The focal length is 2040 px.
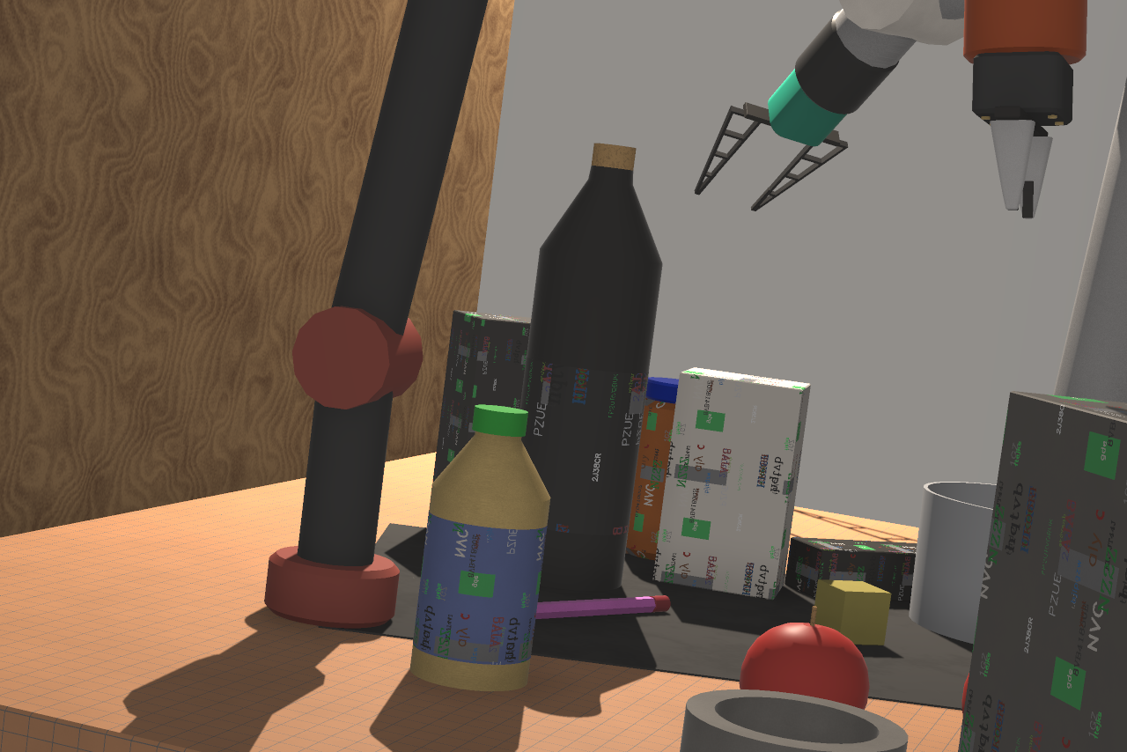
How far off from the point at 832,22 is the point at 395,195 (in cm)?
73.1

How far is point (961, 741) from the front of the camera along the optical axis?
1009mm

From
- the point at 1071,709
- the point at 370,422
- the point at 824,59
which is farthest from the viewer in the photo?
the point at 824,59

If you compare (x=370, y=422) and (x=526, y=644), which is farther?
(x=370, y=422)

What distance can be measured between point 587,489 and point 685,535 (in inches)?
4.32

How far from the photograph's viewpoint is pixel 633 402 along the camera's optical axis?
142.7 cm

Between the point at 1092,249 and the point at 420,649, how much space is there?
2.617 feet

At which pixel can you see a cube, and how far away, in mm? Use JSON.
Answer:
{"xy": [853, 610], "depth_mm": 1352}

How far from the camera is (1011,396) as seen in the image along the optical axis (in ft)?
3.264

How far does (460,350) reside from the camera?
5.152ft

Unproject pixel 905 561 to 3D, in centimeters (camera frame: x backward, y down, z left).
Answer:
(-153.6, 14.0, -25.8)

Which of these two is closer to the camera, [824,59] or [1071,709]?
[1071,709]

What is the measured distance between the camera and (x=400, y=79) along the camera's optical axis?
1.198m

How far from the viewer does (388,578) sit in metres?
1.228

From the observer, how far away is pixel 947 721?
117.6 centimetres

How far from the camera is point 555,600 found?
1380mm

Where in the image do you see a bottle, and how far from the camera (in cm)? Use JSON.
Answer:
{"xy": [591, 372], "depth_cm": 140.8}

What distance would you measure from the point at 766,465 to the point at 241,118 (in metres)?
0.491

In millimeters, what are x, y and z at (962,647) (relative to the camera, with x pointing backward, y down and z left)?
(-1392, 186, -273)
